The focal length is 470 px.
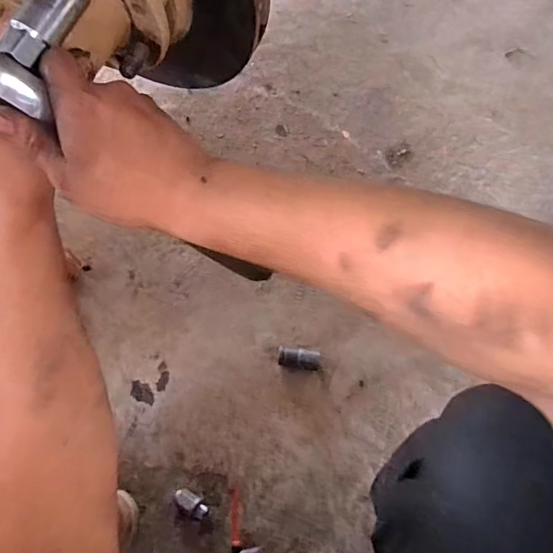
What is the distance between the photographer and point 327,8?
36.63 inches

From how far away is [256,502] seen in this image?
2.137 ft

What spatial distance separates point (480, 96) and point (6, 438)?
0.927 metres

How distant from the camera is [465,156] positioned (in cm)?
83.1

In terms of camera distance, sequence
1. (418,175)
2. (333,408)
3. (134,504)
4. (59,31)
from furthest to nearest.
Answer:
(418,175) > (333,408) > (134,504) > (59,31)

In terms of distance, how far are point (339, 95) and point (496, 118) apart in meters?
0.297

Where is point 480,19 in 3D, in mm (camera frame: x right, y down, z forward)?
(430, -540, 946)

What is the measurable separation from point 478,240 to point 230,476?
1.816ft

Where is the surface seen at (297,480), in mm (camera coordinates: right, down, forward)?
(28, 276, 662)

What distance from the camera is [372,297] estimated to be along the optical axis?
23.8cm

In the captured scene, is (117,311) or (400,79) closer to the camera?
(117,311)

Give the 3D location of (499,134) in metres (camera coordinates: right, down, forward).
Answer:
(0.414, -0.265, 0.853)

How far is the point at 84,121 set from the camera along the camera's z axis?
0.252 metres

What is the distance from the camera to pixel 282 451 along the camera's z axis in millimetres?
674

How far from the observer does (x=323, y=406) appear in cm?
69.7

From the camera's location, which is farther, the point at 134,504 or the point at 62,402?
the point at 134,504

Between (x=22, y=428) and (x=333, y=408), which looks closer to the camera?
(x=22, y=428)

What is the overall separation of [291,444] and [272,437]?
2.8 cm

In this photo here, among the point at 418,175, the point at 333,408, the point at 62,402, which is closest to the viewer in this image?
the point at 62,402

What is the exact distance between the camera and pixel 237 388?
70.3cm

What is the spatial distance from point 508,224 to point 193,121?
0.743 meters

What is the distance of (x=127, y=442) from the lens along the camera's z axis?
2.253 feet

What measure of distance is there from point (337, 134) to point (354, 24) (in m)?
0.257
